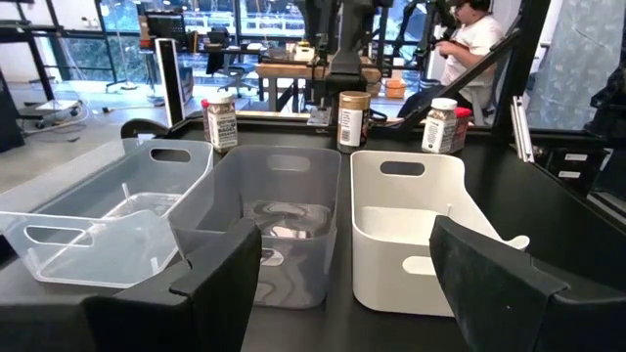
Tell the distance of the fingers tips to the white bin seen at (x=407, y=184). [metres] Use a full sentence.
The white bin seen at (x=407, y=184) is located 0.354 metres from the end effector's fingertips.

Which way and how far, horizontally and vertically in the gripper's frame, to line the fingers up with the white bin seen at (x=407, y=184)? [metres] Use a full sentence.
Aligning the claw with the white bin seen at (x=407, y=184) in gripper coordinates takes 0.117 metres to the right and 0.101 metres down.

